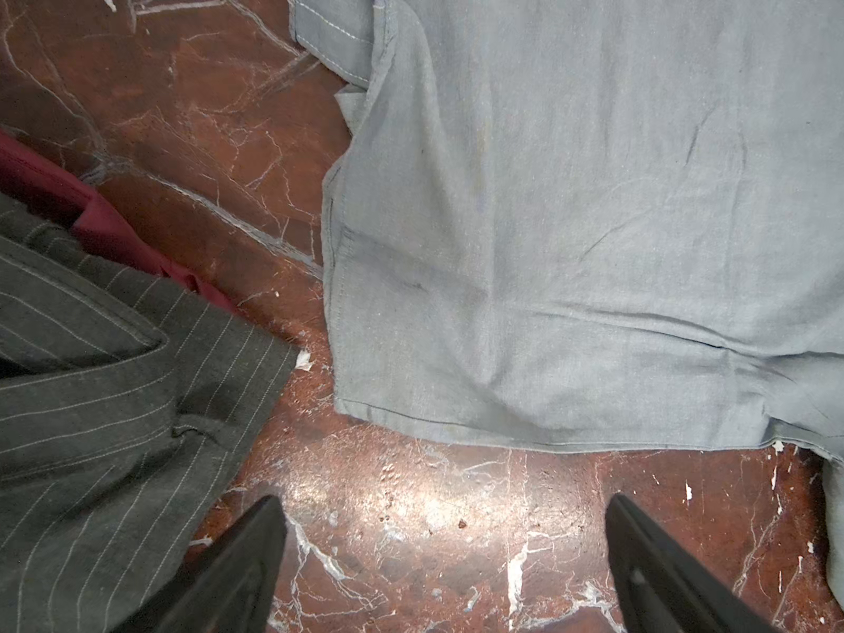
axial distance tip to the pinstriped shirt located at (50, 428) (cm): 4.4
L/R offset to the pinstriped shirt located at (50, 428) (cm; positive means right): -14.9
